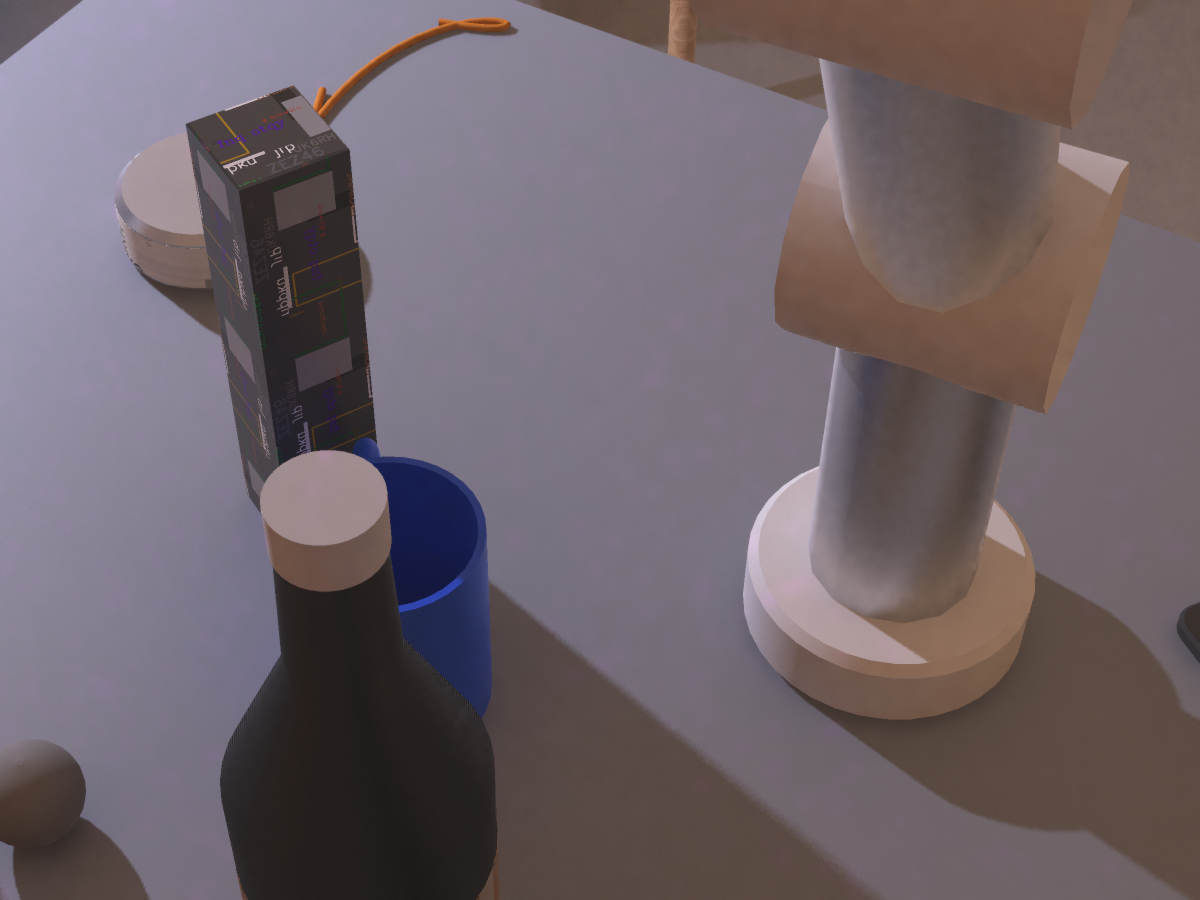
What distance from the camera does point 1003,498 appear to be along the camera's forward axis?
2.912 feet

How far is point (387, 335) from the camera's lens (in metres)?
0.950

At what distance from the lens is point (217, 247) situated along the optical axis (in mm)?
762

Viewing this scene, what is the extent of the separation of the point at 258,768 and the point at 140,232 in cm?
46.5

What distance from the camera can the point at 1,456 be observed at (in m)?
0.894

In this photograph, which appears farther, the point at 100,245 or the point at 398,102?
the point at 398,102

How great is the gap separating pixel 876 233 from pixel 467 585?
0.681 feet

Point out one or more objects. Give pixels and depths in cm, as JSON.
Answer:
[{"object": "box", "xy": [284, 279], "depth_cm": 74.8}, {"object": "ball", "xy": [38, 793], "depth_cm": 73.6}]

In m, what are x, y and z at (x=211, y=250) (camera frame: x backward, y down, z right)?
(-0.771, -0.075, -0.147)

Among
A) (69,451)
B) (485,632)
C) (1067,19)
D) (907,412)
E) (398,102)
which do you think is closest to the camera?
(1067,19)

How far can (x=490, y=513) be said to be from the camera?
2.876 feet

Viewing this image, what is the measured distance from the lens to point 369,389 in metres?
0.813

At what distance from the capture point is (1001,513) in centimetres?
83.5

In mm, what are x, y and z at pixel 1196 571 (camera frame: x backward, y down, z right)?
(-862, 51, 252)

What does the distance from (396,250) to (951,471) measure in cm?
35.7

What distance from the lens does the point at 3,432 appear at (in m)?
0.904

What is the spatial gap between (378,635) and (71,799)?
288 millimetres

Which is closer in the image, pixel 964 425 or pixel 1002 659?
pixel 964 425
